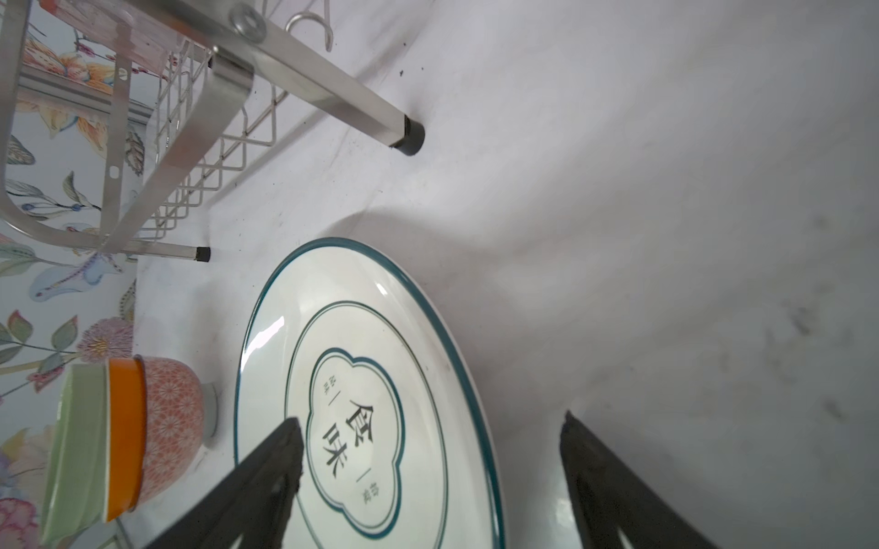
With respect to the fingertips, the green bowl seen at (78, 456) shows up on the left side of the frame.
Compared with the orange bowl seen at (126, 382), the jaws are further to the right in the image.
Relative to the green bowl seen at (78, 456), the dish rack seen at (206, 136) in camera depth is closer.
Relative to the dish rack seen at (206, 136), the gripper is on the right.
